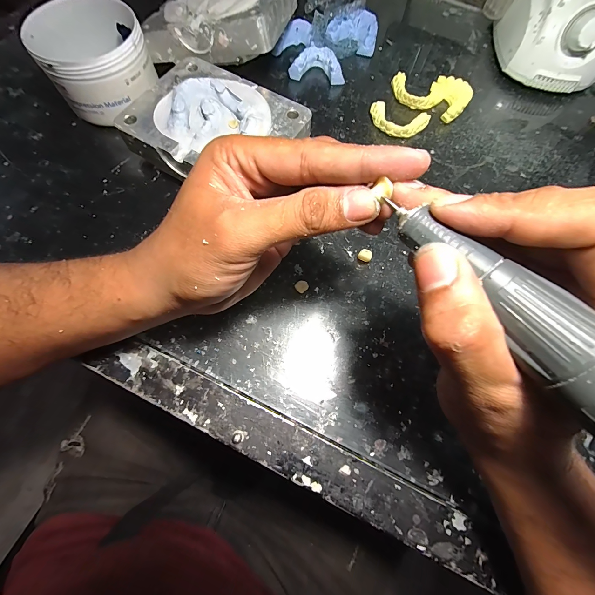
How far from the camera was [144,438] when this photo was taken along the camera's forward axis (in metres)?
0.389

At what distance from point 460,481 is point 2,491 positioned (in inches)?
47.13

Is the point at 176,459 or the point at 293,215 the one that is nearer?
the point at 293,215

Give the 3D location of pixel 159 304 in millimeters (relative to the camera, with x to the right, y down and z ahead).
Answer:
(-74, 4, 155)

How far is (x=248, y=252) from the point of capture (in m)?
0.131

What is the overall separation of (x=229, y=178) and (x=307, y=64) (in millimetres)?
282

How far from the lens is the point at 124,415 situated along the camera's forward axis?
0.394 m

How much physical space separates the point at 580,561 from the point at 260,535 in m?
0.351

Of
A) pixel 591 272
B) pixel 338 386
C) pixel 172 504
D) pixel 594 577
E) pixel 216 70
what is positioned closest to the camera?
pixel 591 272

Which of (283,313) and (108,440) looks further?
(108,440)

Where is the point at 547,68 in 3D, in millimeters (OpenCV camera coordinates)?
(266, -244, 307)

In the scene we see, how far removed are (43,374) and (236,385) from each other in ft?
3.492

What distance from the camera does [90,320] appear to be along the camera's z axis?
15.8cm

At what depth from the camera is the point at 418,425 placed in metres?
0.207

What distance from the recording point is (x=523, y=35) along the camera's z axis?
0.307 meters

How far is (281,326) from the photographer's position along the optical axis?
0.228m

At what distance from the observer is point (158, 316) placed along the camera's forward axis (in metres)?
0.164

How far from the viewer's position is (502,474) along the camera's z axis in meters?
0.138

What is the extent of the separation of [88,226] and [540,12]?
1.596 feet

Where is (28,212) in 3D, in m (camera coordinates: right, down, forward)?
(-0.236, -0.075, 0.253)

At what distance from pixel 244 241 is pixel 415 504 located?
202mm

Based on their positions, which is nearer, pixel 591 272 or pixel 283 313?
pixel 591 272

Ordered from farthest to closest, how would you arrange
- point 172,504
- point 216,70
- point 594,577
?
1. point 172,504
2. point 216,70
3. point 594,577
